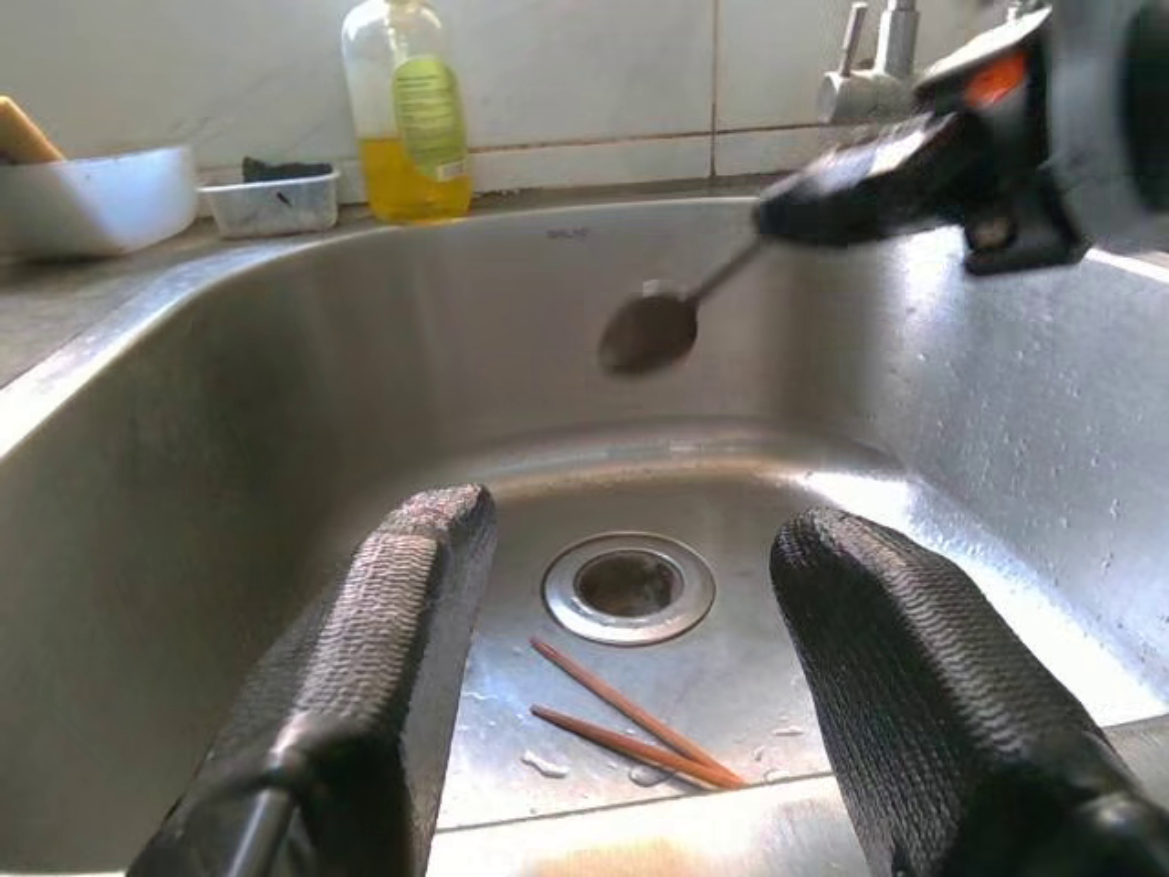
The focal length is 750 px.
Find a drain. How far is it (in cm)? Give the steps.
Location: (625, 581)
Edges: (545, 589), (713, 589)
Apparent span = 713 - 545 = 168 px
Actual span ~ 10.1 cm
Depth = focal length * actual span / apparent span = 750 * 10.1 / 168 = 45.1 cm
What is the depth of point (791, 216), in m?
0.21
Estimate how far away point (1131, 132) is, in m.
0.15
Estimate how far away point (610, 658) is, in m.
0.41
